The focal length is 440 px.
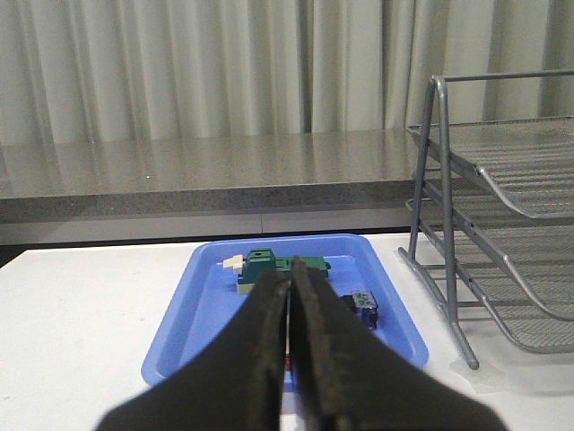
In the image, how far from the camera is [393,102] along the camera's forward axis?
1.135 metres

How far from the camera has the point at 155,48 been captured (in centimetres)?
110.4

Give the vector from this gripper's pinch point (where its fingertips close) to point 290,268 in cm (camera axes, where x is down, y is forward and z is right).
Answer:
(5.8, 44.3, 0.3)

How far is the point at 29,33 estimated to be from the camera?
3.674 feet

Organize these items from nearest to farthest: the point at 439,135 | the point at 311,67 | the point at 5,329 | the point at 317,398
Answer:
the point at 317,398 → the point at 439,135 → the point at 5,329 → the point at 311,67

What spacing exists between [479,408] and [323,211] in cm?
69.1

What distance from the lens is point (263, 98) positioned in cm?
111.9

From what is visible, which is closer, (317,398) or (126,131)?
(317,398)

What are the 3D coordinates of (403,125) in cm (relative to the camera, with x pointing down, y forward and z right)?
(-18.8, 115.9, 30.1)

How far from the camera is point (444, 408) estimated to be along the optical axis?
0.054 m

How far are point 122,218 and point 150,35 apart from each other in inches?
21.80

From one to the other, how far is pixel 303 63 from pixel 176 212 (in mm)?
545

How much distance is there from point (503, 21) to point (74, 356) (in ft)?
3.880

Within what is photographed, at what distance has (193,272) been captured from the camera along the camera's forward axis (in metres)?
0.586

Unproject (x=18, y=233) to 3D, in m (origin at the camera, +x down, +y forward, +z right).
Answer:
(0.061, 0.757, -0.457)

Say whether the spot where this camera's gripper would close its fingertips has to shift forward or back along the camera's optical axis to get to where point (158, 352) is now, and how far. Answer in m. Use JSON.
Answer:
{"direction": "forward", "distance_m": 0.306}

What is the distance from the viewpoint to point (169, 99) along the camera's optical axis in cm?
115.4

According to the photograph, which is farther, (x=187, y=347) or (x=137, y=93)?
(x=137, y=93)

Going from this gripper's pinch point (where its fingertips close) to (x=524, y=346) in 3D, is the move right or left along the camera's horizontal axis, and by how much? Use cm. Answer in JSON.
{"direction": "right", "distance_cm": 20.0}

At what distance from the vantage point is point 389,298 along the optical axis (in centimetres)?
49.0

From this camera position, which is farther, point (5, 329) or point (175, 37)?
point (175, 37)

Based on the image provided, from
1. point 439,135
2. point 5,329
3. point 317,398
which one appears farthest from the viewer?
point 5,329

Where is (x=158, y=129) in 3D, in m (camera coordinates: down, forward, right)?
(-0.176, 1.159, -0.339)

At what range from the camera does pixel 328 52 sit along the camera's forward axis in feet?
3.587

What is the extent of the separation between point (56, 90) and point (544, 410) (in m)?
1.204

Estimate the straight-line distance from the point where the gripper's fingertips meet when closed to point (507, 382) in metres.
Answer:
0.372

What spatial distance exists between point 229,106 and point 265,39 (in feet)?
0.618
